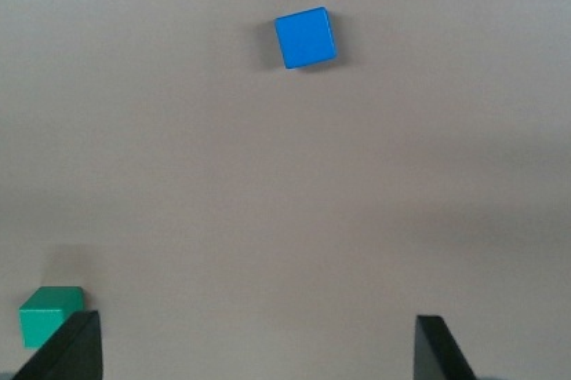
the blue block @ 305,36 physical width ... 5 centimeters
